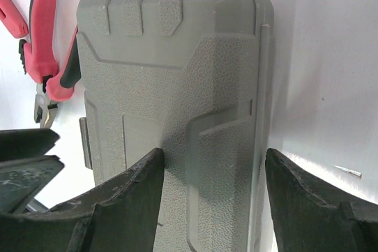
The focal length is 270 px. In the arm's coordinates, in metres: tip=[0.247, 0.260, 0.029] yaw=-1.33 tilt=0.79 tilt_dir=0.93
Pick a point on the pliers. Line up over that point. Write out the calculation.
Pliers: pixel (46, 46)
Spot straight below the gripper: (216, 154)
Offset right in the picture ~ -0.198 m
Offset up in the picture ~ 0.052 m
Picture right, in the arm's axes = (cos(yaw), sin(yaw)) = (cos(-1.33), sin(-1.33)) = (0.238, -0.971)
Picture up, in the arm's axes = (-sin(yaw), cos(yaw)) = (0.971, 0.238)
Move = offset right * picture right + offset up * picture up = -0.198 * (0.238, -0.971) + 0.052 * (0.971, 0.238) = (0.003, 0.205) m
Target = tip + move = (0.247, 0.260) + (0.003, 0.205) = (0.250, 0.465) m
Length of the move = sqrt(0.003**2 + 0.205**2) = 0.205 m
Lined up already (within 0.02 m)? 0.205 >= 0.02, so no
